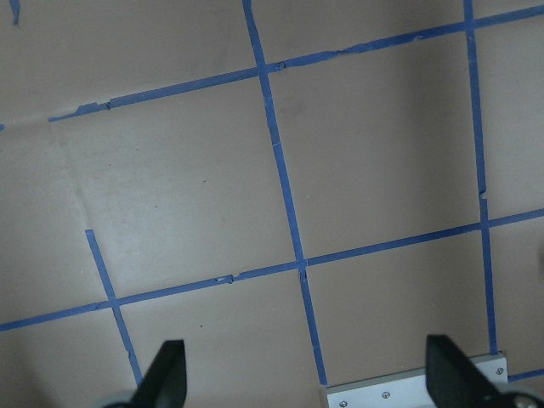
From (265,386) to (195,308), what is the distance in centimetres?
15.3

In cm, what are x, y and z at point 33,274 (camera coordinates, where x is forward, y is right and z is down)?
(49.1, -29.9, 8.7)

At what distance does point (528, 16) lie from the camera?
1.438 ft

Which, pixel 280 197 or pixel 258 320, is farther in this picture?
pixel 258 320

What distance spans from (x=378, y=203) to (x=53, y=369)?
0.481m

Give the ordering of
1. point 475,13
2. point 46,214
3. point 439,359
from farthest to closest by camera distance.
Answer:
point 46,214
point 475,13
point 439,359

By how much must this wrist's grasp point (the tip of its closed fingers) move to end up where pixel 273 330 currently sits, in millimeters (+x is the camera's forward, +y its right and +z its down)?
(365, -12, 108)

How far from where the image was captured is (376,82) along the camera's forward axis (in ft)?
1.476

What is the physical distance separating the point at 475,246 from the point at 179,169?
0.385 metres

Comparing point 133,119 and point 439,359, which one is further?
point 133,119

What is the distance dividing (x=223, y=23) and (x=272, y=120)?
11.6 centimetres

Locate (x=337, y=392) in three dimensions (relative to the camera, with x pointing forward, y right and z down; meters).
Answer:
(0.547, 0.089, 0.260)

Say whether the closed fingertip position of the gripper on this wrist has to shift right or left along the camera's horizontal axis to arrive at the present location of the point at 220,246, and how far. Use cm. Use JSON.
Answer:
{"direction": "left", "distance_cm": 7.8}

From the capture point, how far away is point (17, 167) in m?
0.458

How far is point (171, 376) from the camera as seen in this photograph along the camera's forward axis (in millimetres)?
126

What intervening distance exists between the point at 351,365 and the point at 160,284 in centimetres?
28.3

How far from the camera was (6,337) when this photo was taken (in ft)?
1.676

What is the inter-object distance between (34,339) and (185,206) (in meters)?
0.272

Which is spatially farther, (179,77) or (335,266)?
(335,266)

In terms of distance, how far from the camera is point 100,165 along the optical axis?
461mm

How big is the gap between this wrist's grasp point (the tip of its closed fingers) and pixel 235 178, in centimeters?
32.8

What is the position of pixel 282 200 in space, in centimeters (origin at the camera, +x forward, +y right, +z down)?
(48.0, 1.2, -0.6)

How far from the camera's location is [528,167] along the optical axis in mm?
483

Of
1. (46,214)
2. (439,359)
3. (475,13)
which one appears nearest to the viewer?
(439,359)

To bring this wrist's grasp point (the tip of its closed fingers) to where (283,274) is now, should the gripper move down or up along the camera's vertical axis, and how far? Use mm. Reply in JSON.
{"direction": "down", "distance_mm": 30}

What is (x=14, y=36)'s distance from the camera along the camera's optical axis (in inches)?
16.63

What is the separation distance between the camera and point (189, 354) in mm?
529
